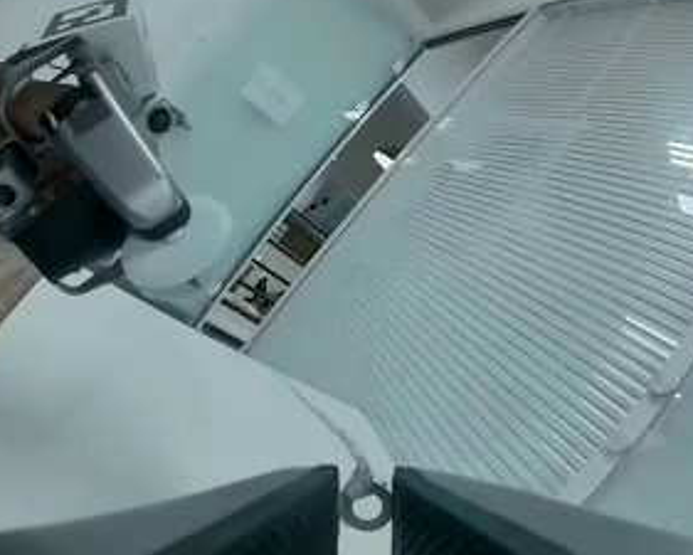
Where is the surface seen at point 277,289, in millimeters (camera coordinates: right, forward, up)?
(-436, 2331, -76)

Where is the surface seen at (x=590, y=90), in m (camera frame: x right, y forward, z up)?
(0.629, 0.804, 0.498)

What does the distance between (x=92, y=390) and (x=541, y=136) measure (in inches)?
39.93

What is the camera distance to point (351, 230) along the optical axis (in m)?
1.230

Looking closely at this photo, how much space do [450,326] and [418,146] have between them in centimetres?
74.0

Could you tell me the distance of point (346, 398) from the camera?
2.701 feet

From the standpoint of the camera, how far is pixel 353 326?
94.9cm

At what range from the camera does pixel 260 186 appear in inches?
75.41

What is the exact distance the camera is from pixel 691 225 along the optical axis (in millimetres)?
468

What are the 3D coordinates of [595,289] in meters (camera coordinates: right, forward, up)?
(0.418, 0.550, -0.019)

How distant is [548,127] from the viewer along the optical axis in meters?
0.844

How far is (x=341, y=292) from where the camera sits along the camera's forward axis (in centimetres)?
107.2

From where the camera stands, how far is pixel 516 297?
66.0 cm

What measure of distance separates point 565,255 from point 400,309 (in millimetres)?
385

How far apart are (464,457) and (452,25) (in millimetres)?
2010

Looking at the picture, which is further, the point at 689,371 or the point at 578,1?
the point at 578,1

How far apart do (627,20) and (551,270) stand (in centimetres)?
92.7

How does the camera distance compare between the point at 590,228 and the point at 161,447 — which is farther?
the point at 590,228

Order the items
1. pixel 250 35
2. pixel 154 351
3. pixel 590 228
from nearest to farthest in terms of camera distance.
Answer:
pixel 154 351 < pixel 590 228 < pixel 250 35

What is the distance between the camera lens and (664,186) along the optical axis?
0.537 m

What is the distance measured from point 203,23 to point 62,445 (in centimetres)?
196.7

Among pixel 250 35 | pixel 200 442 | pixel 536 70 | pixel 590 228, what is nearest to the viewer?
pixel 200 442

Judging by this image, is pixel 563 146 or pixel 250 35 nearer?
pixel 563 146
